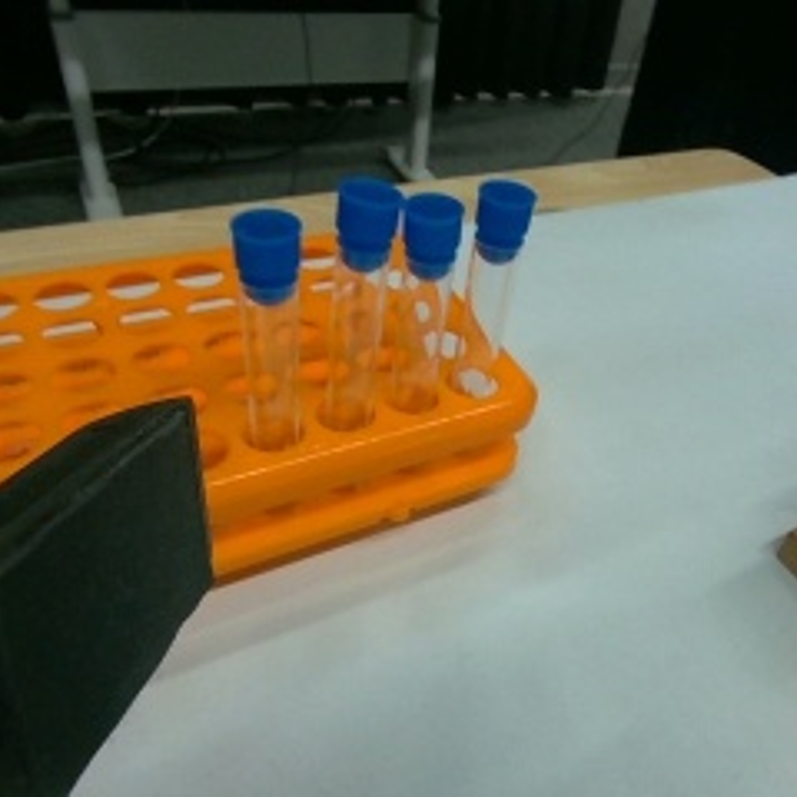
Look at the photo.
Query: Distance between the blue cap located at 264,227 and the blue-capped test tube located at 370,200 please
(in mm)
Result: 26
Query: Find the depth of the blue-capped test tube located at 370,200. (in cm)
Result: 17.6
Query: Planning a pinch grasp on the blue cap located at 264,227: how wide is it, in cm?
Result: 1.4
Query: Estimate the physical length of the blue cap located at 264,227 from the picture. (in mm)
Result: 22
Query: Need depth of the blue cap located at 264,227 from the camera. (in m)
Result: 0.171
